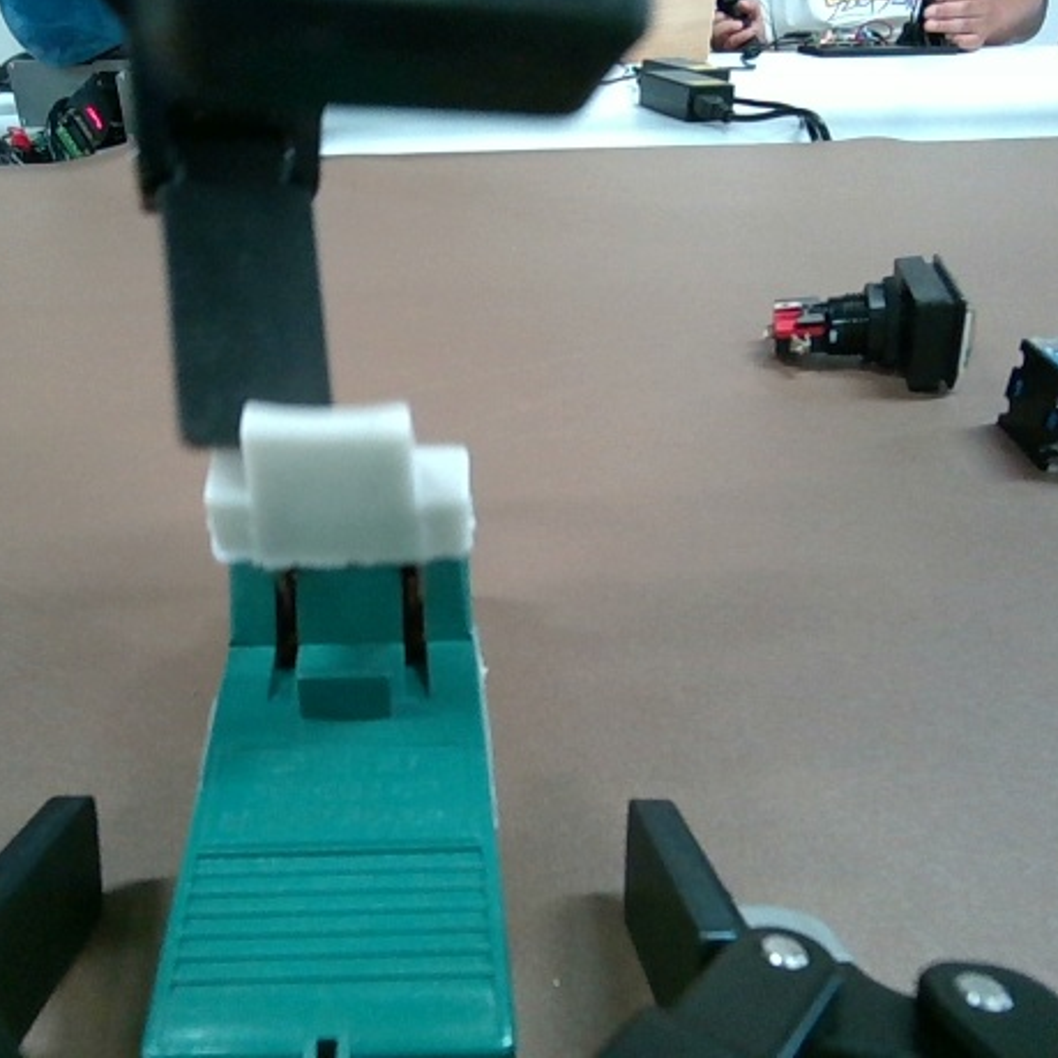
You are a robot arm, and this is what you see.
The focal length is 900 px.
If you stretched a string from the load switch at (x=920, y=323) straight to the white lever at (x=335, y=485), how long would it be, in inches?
9.8 in
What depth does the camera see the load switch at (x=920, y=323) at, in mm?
Maybe 294 mm.
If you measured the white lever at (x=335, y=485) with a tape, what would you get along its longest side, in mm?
Approximately 42 mm.
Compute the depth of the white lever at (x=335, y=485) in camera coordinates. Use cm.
Approximately 13.1 cm.
